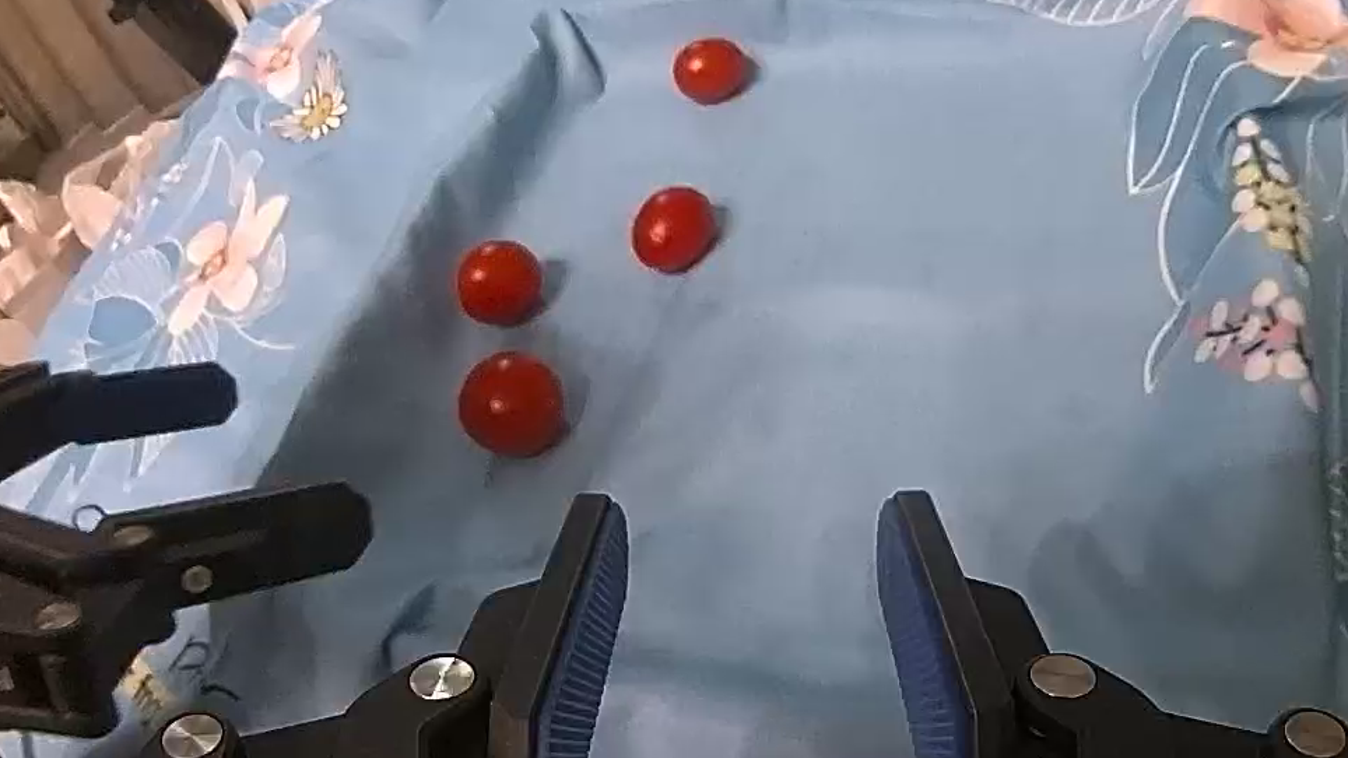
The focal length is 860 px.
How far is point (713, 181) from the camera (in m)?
0.311
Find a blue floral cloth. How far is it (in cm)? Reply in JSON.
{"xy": [1109, 38], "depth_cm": 29.1}
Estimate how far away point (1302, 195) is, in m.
0.203
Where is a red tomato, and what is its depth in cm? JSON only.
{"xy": [511, 397], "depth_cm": 23.7}
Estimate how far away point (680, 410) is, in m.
0.246
